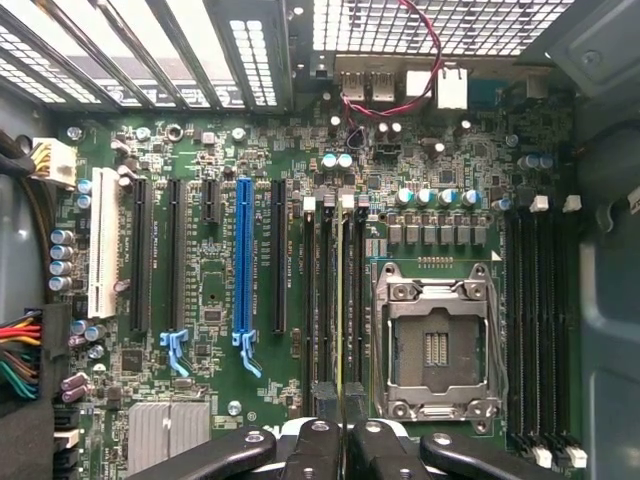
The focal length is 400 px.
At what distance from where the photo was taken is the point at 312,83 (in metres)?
0.234

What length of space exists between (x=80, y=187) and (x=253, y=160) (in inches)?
4.05

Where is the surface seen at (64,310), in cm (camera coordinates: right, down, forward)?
(-14.7, 3.8, 22.5)

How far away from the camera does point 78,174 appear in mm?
239

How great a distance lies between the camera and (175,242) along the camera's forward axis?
0.767 ft

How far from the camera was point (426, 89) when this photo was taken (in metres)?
0.215

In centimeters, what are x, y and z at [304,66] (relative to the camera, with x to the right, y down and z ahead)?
(-0.8, -10.1, 22.3)

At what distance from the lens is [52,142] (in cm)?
21.7

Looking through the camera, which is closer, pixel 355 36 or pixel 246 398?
pixel 355 36

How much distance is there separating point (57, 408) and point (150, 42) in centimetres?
21.1

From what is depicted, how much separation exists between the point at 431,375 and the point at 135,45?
23.1 centimetres

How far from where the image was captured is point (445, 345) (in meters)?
0.238

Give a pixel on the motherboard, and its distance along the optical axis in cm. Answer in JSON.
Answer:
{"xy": [249, 139], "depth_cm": 24.3}

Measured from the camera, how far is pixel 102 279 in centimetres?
22.3

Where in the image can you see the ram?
(340, 300)

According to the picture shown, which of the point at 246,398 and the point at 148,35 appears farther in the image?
the point at 246,398

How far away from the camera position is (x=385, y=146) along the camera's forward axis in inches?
9.33

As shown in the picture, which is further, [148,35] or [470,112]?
[470,112]
